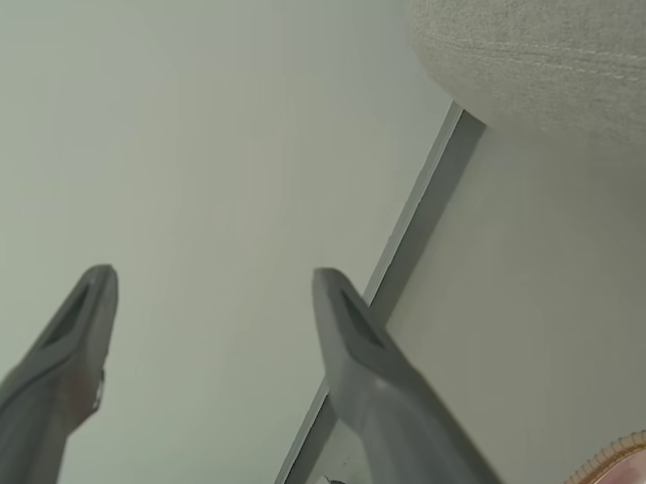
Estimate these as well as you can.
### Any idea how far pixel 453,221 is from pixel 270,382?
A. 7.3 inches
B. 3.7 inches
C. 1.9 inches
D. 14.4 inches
D

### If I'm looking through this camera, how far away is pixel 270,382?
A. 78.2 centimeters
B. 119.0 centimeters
A

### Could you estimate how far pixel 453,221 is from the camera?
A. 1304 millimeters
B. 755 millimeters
B

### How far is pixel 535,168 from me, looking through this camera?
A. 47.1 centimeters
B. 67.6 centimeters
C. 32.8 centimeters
B

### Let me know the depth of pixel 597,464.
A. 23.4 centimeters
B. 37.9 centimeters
B

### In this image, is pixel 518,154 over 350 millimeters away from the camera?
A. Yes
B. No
A

